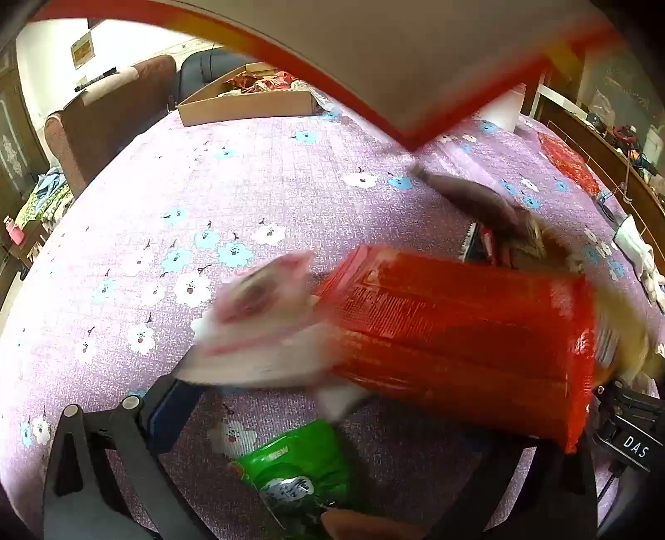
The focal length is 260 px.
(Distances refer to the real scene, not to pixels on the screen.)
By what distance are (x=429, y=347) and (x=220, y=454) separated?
0.310 ft

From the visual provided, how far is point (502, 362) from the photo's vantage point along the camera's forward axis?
61 mm

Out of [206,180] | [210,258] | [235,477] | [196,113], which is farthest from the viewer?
[196,113]

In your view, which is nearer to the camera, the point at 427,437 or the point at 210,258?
the point at 427,437

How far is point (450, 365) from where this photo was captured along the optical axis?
0.07 m

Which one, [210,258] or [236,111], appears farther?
[236,111]

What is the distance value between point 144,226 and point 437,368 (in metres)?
0.21

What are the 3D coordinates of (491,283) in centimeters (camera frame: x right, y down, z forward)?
(6.5, 0.4, 8.1)

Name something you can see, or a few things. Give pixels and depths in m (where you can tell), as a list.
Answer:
- green packet (295, 470): 0.071 m
- blurred red snack pack (457, 345): 0.069 m
- white wall (50, 50)
- brown chair (104, 112)

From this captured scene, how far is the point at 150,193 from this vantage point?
190 millimetres

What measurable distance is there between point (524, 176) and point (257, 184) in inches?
11.54

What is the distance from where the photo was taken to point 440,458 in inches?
3.16

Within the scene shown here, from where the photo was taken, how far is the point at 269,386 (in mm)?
103

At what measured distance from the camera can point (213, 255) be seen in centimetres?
14.7

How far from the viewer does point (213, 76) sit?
39.82 inches

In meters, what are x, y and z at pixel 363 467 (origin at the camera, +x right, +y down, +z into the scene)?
(0.018, 0.079, 0.081)

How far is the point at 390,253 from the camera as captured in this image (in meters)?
0.11

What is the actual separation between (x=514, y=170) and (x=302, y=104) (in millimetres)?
269
